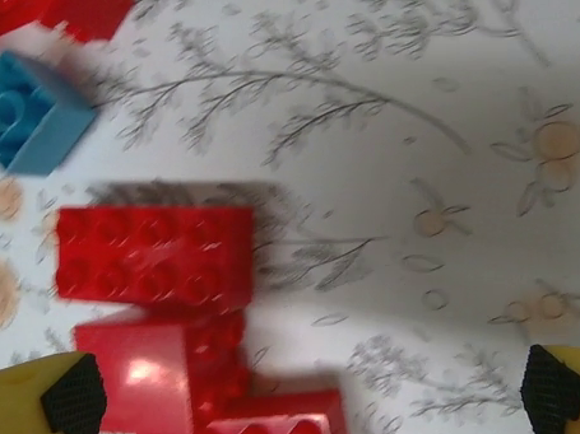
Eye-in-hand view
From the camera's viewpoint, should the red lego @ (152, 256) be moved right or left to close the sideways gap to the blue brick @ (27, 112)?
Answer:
Left.
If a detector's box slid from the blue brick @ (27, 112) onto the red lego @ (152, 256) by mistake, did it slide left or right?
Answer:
Right.
